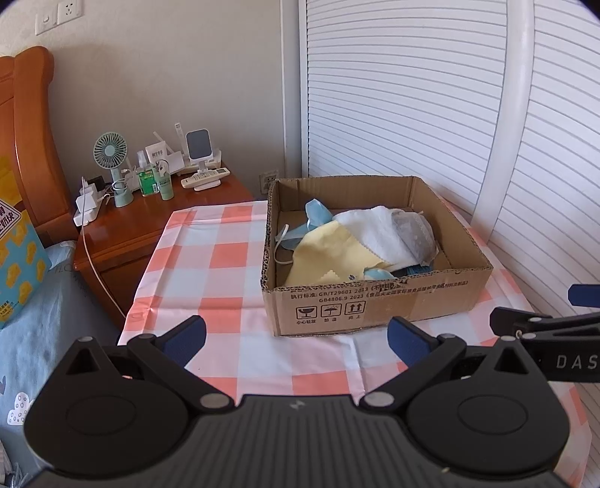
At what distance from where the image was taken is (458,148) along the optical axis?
0.48 m

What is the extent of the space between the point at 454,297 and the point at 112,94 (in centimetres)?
101.3

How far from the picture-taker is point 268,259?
0.935ft

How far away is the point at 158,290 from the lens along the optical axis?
35.3cm

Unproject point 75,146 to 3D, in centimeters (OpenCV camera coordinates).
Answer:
(-72.7, -35.0, 65.7)

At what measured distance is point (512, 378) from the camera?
0.06m

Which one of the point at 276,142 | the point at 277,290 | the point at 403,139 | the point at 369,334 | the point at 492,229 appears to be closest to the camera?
the point at 277,290

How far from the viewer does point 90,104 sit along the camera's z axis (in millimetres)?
613

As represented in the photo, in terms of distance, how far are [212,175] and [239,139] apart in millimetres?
321

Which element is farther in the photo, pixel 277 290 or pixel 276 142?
pixel 276 142

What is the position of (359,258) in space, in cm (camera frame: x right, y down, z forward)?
(7.7, 0.7, 33.5)

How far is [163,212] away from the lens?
63.6 centimetres

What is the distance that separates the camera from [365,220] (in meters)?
0.36

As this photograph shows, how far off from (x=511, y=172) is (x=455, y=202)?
0.593 ft

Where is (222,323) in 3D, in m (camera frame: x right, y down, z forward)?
(-0.088, 0.084, 0.319)

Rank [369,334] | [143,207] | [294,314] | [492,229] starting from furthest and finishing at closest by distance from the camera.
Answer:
[143,207] → [492,229] → [369,334] → [294,314]

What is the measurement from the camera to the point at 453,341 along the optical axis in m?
0.09

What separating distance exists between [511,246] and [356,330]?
35.5 cm

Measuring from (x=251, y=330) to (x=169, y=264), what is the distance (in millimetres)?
184

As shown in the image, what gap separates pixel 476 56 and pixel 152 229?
30.47 inches

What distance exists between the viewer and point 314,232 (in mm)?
336

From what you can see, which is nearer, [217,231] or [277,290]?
[277,290]
